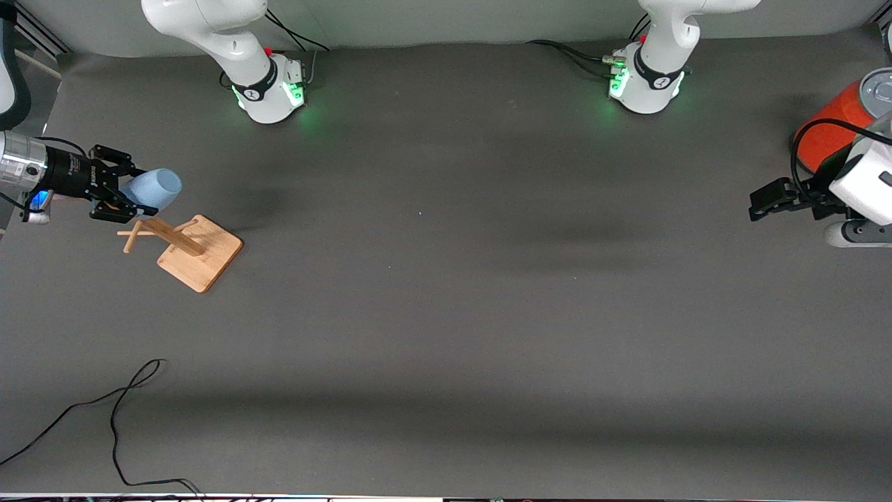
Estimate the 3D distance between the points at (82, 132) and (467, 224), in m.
1.134
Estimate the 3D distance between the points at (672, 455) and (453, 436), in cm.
45.1
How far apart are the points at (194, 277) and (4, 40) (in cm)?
61.7
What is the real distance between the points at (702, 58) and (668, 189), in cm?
43.9
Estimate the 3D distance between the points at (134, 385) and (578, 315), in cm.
101.4
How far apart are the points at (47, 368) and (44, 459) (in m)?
0.200
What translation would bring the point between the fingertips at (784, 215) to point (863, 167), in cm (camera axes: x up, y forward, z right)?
3.2, -20.2, -7.1
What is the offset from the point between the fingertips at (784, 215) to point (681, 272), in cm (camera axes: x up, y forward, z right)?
-10.4, 40.4, 6.0
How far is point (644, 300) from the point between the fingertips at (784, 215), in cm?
42.2
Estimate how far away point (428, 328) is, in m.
1.049
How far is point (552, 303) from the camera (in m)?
1.057
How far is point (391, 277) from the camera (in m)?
1.097
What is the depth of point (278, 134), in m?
1.254
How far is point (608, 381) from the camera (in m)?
0.989
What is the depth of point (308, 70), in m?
1.314
